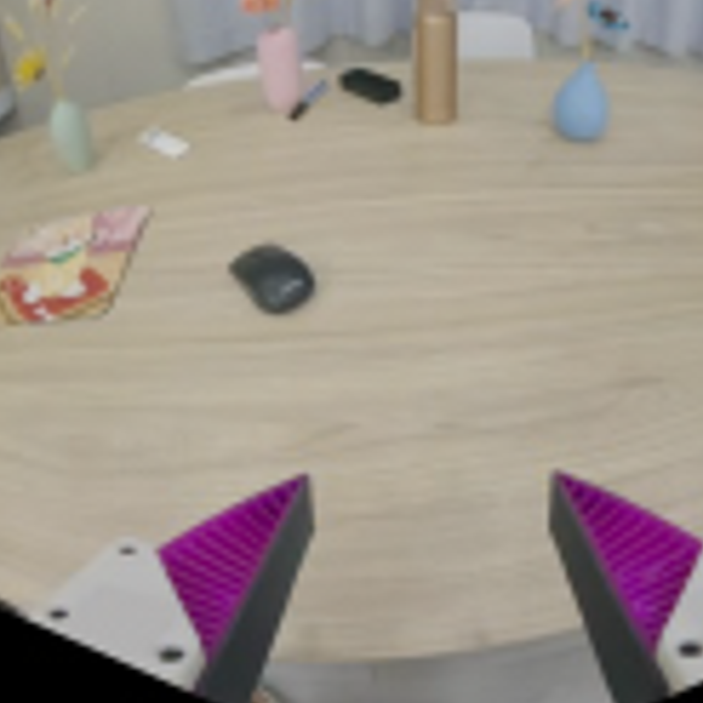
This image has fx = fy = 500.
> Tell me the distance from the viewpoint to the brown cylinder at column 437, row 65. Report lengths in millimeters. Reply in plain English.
The camera sees the brown cylinder at column 437, row 65 at a depth of 625 mm.
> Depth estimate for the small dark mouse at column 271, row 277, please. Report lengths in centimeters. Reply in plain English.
The camera sees the small dark mouse at column 271, row 277 at a depth of 47.4 cm.
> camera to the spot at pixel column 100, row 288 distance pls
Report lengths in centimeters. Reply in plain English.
Relative to the camera, the spot at pixel column 100, row 288 sits at a depth of 53.2 cm.
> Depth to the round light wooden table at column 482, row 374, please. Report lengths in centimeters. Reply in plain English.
Looking through the camera, the round light wooden table at column 482, row 374 is about 41.8 cm away.
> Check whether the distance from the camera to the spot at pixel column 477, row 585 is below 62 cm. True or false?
True.
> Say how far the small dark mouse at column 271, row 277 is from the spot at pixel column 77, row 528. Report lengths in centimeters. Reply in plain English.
Measured point to point, the small dark mouse at column 271, row 277 and the spot at pixel column 77, row 528 are 30.0 cm apart.
